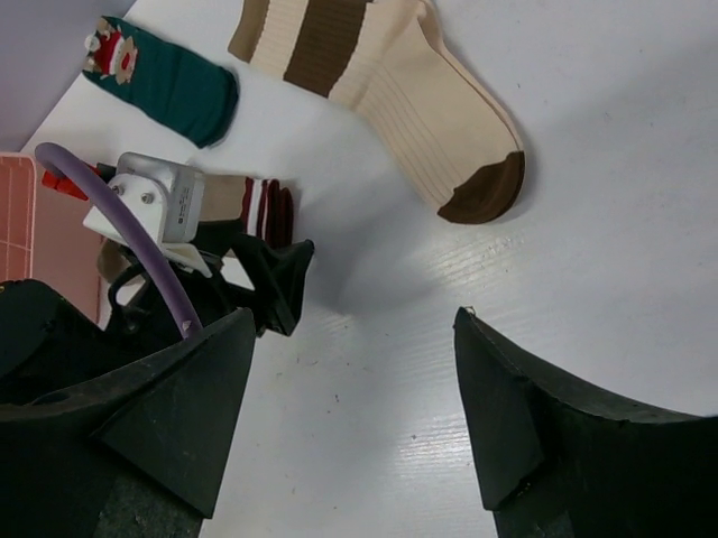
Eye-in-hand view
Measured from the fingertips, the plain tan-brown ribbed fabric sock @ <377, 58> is twenty-six centimetres away.
